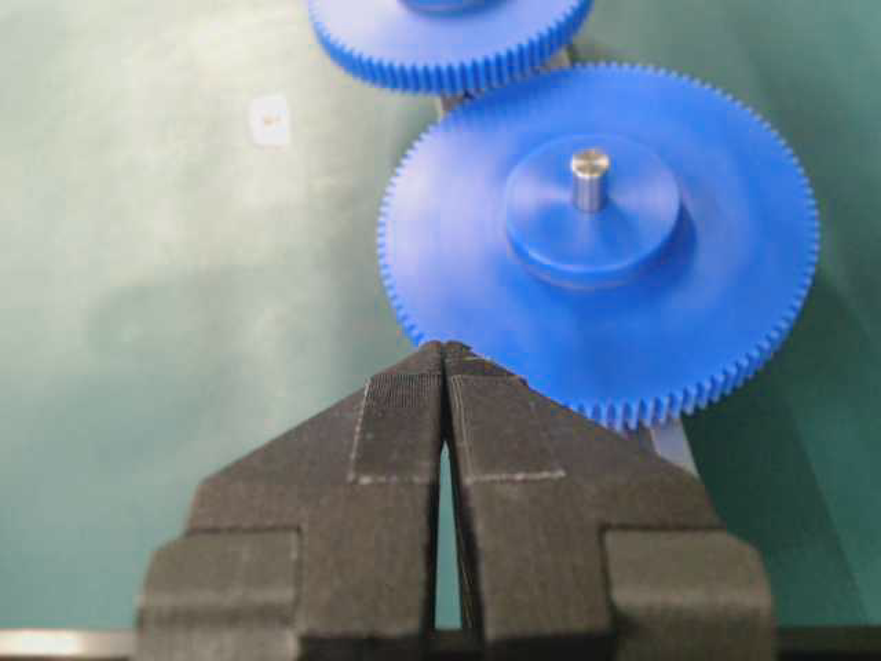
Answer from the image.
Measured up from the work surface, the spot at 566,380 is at 5.0 cm.
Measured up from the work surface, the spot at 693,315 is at 5.0 cm.
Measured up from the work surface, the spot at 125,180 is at 0.0 cm.
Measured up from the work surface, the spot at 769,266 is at 5.0 cm.
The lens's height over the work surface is 30.2 cm.
